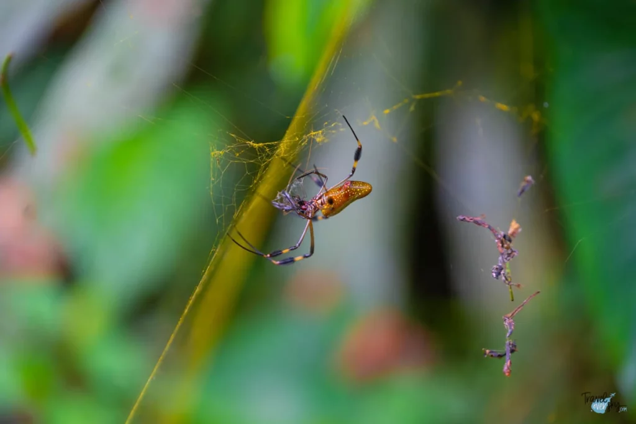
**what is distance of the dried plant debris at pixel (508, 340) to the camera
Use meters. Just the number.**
0.233

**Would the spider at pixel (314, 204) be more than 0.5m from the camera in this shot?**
nope

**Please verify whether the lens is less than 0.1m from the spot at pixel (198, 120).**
nope

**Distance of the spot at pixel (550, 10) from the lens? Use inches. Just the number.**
8.2

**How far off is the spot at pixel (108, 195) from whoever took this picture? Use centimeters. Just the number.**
23.7

